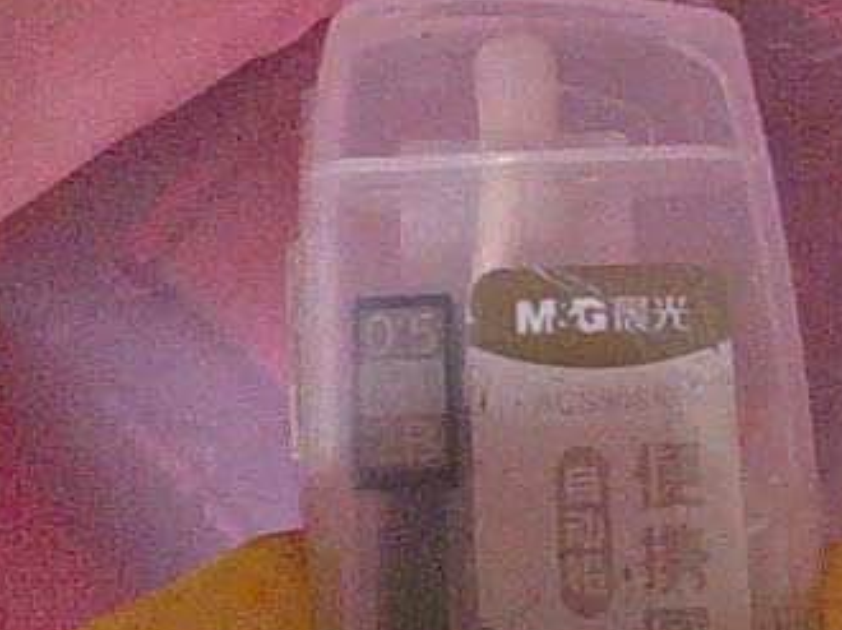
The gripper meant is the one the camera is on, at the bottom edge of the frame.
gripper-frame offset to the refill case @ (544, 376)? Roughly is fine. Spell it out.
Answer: Two millimetres left, twenty-seven millimetres up and two millimetres back.
